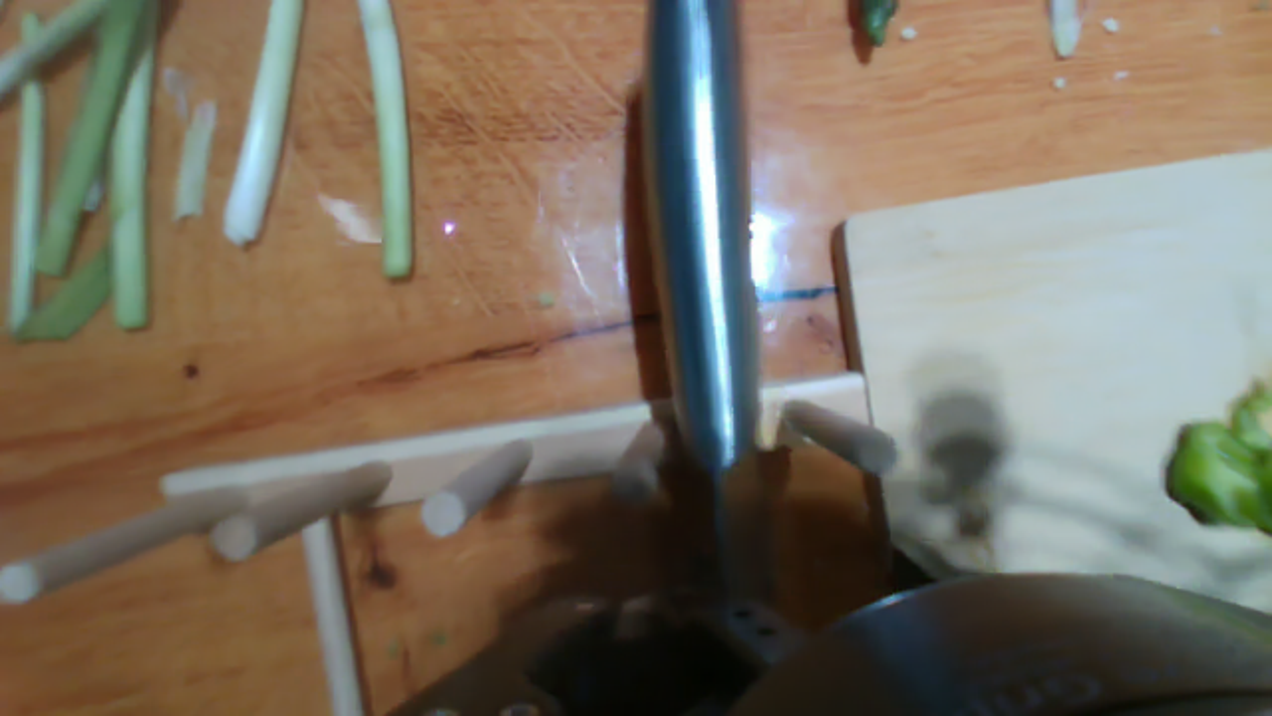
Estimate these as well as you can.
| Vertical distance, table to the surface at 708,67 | 0.104 m |
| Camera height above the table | 0.285 m |
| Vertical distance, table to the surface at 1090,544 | 0.019 m |
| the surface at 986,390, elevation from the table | 0.019 m |
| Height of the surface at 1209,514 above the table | 0.026 m |
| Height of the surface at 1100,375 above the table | 0.019 m |
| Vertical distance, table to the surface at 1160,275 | 0.018 m |
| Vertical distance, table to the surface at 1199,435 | 0.023 m |
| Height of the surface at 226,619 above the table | 0.000 m |
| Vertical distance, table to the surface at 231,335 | 0.000 m |
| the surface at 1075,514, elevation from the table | 0.019 m |
